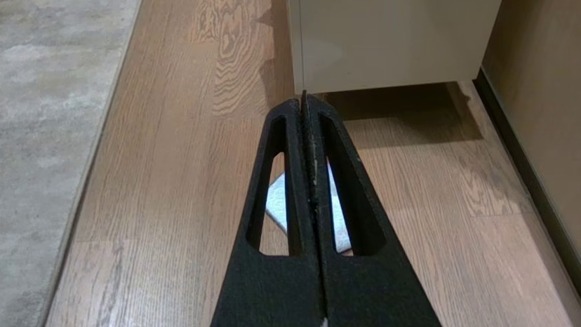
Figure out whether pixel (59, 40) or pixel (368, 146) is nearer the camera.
pixel (368, 146)
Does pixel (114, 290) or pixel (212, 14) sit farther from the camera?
pixel (212, 14)
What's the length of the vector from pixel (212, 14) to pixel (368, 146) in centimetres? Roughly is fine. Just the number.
69
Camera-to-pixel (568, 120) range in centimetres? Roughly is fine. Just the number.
77
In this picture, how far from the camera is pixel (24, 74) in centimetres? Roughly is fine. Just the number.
120
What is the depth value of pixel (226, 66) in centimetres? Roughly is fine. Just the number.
119
